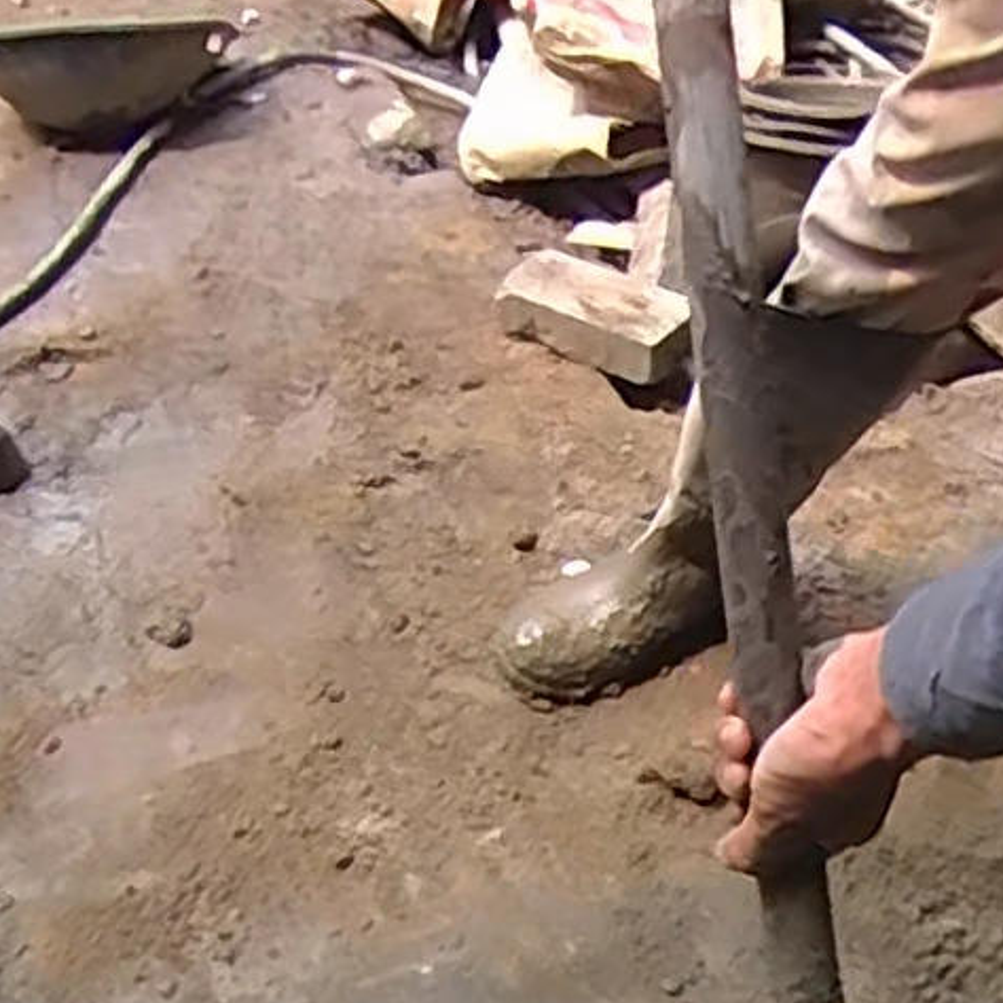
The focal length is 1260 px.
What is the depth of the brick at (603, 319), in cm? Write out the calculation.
Endpoints: (503, 279), (690, 356)
Actual size ≈ 22.1 cm
Apparent size = √((690 − 503)² + (356 − 279)²) = 202 px
Depth = focal length × actual size ÷ apparent size = 1260 × 22.1 ÷ 202 = 137.9 cm
